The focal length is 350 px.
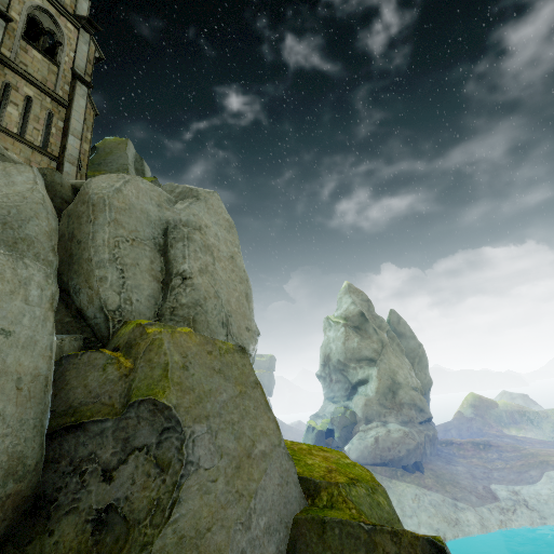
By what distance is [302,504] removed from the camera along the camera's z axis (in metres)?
8.90

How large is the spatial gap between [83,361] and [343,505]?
24.2ft

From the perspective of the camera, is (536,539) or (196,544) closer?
(196,544)

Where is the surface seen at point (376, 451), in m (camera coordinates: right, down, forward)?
(12.35, 21.36, 43.49)

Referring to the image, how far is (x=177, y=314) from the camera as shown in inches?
509

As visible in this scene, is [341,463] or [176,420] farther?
[341,463]

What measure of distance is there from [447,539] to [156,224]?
39590 mm

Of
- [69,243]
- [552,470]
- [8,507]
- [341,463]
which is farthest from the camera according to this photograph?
[552,470]

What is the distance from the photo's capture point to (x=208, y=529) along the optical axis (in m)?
7.12

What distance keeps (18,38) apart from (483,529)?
51896 mm

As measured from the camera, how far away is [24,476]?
6999 millimetres

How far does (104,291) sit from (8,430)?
548 cm

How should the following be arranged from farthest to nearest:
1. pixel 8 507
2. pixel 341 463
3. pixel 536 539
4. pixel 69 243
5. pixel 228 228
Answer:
pixel 536 539
pixel 228 228
pixel 69 243
pixel 341 463
pixel 8 507

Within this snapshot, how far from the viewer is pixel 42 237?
10.8 meters

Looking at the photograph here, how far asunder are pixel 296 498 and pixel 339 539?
1.29 metres

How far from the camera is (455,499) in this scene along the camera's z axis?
38.0 metres

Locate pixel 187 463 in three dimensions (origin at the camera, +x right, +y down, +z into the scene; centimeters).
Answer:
(-187, 391, 765)

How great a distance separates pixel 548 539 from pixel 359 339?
101ft

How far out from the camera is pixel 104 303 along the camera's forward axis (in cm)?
1143

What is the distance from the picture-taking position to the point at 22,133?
15865mm

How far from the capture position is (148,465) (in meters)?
7.63

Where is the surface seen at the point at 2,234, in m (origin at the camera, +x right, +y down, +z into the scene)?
(-7.46, -1.19, 9.72)

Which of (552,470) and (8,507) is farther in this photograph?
(552,470)
